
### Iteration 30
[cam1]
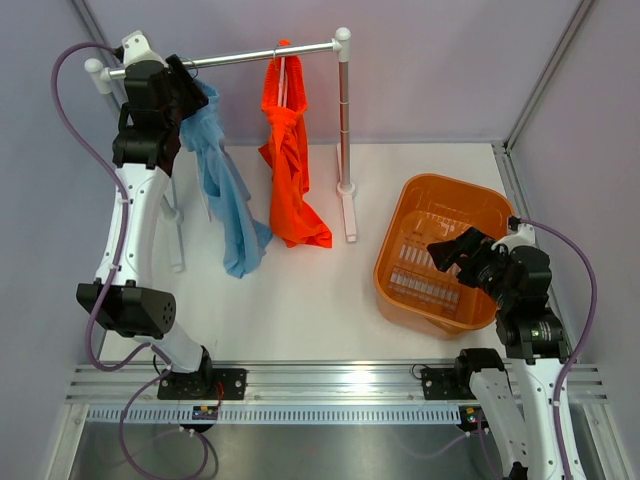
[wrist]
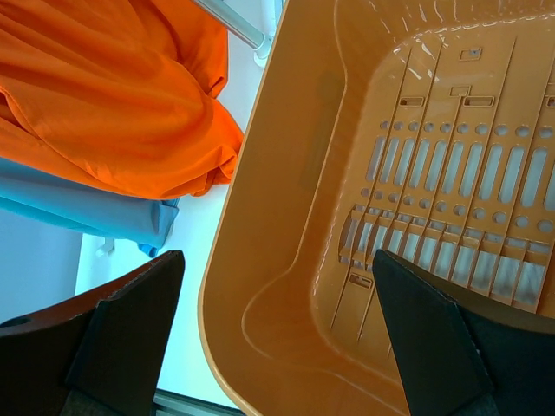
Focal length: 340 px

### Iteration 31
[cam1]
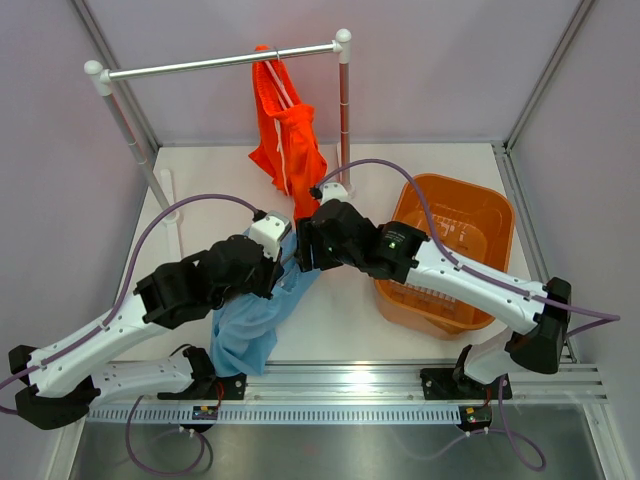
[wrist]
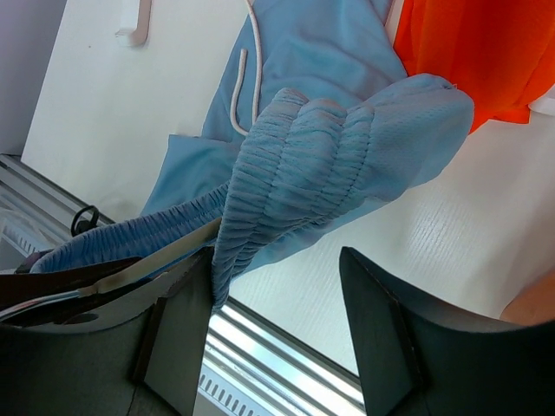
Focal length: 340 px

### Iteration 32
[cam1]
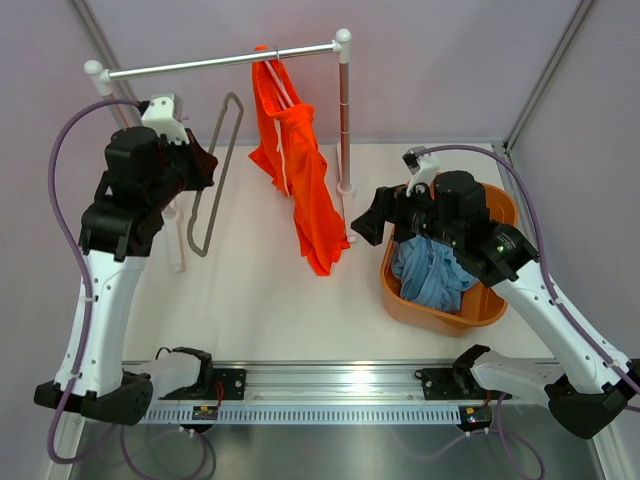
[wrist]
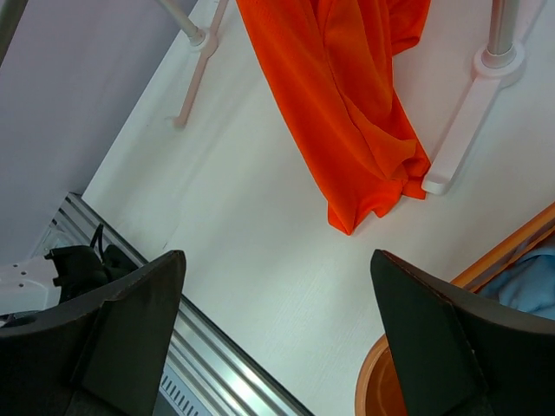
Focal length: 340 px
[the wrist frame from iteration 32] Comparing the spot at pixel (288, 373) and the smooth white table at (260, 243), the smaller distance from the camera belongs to the spot at pixel (288, 373).
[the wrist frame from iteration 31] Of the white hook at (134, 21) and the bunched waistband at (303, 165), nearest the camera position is the bunched waistband.
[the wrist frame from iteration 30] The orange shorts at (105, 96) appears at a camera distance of 41.8 cm.
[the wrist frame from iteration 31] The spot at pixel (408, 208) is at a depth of 35.2 cm.
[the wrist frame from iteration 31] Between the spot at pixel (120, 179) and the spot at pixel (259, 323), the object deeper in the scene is the spot at pixel (120, 179).
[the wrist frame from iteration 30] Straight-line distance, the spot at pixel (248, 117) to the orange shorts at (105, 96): 20.2 cm.
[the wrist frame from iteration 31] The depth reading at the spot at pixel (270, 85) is 39.3 cm.
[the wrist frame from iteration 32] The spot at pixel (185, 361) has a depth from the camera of 52.7 cm.
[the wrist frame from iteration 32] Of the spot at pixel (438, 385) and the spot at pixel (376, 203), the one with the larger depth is the spot at pixel (376, 203).
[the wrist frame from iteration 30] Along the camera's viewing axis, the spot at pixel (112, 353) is 8.8 cm out.
